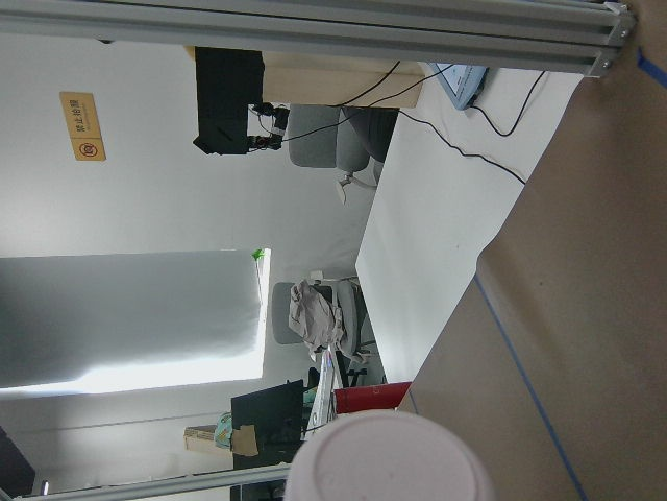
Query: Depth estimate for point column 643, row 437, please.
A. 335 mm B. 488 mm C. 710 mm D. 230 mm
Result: B
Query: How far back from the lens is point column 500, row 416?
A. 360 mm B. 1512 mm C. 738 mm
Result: C
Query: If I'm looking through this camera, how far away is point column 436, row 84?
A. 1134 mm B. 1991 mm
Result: A
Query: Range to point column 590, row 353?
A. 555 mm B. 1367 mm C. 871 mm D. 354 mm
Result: A
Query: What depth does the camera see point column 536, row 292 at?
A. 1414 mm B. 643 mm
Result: B
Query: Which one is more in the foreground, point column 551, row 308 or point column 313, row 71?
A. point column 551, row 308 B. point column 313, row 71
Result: A
